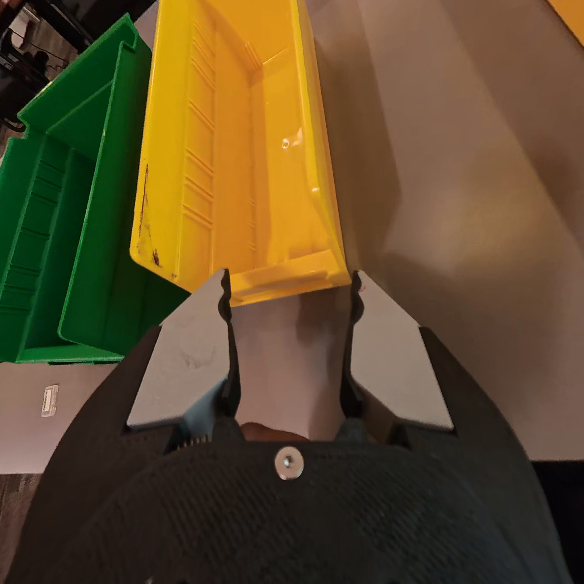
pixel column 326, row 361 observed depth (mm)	176
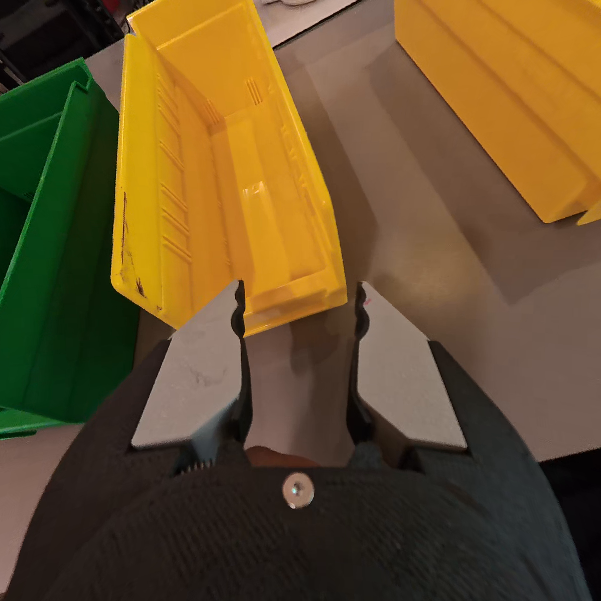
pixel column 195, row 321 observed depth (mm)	100
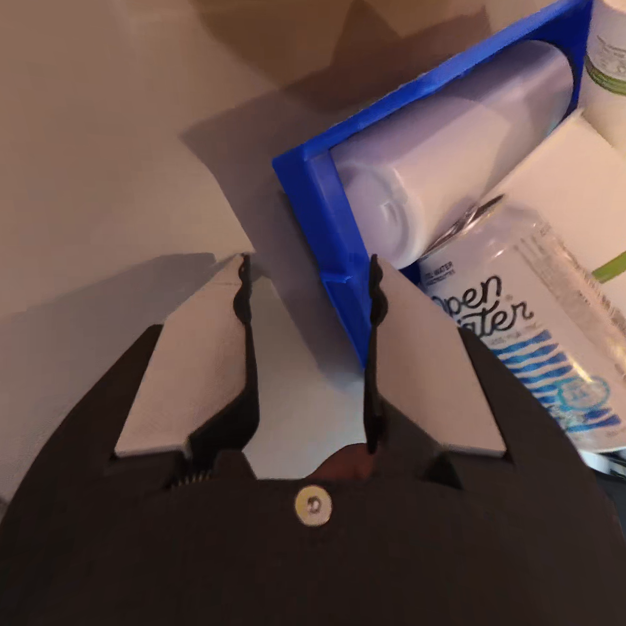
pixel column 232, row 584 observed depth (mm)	45
